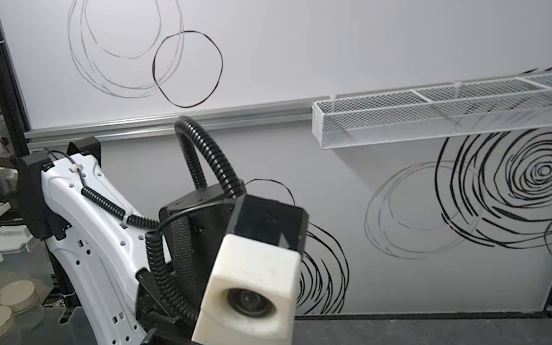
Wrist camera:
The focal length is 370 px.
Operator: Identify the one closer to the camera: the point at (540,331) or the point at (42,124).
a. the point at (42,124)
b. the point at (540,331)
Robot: a
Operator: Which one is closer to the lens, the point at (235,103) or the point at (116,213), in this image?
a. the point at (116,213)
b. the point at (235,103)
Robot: a
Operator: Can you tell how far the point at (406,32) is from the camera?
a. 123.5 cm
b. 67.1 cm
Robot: b
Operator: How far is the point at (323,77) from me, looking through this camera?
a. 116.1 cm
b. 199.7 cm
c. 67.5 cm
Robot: c
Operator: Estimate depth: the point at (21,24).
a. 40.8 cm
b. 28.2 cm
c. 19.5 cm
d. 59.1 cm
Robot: d
